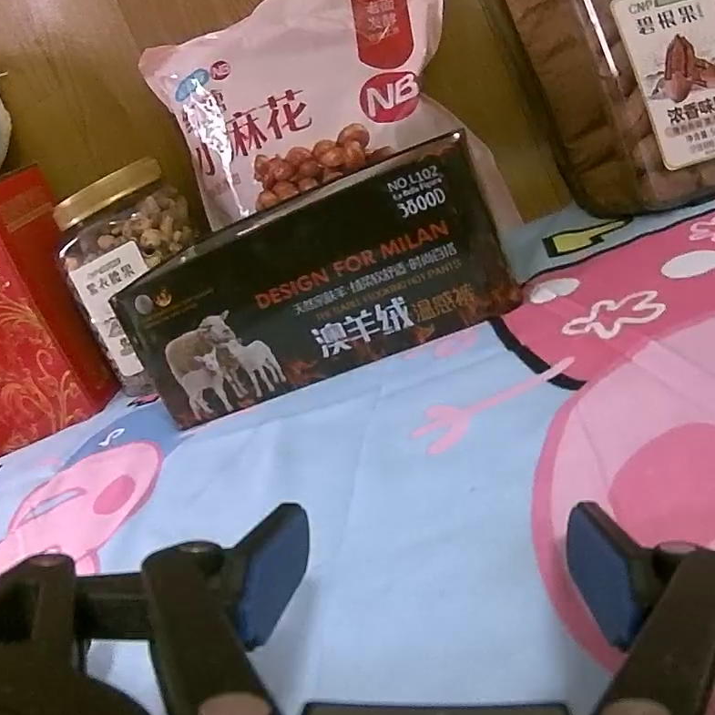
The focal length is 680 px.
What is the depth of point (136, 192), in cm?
42.7
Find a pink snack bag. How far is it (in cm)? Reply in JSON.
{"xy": [293, 97], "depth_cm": 42.5}
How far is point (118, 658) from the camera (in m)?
0.177
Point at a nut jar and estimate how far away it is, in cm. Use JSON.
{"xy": [126, 221], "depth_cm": 42.0}
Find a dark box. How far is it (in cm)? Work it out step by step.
Pixel: (389, 258)
Edge pixels: (282, 205), (343, 371)
Span in pixels = √((343 − 282)² + (371 − 205)²) = 177 px
True span ≈ 8.6 cm
Distance = focal length × true span ÷ span in pixels = 680 × 8.6 ÷ 177 = 33.0 cm
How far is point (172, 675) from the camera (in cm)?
6.2
